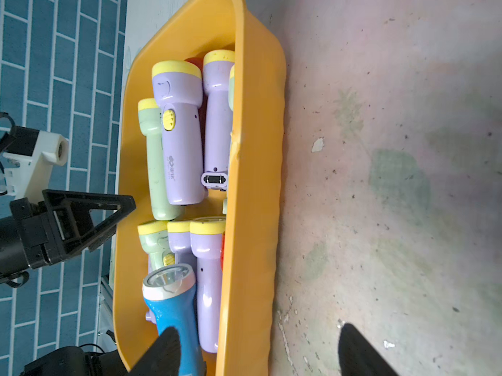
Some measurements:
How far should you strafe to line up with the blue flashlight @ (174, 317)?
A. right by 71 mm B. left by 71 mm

B. left by 71 mm

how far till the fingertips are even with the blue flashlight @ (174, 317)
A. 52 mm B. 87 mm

B. 87 mm

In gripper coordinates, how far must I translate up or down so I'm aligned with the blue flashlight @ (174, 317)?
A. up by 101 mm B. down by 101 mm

B. down by 101 mm

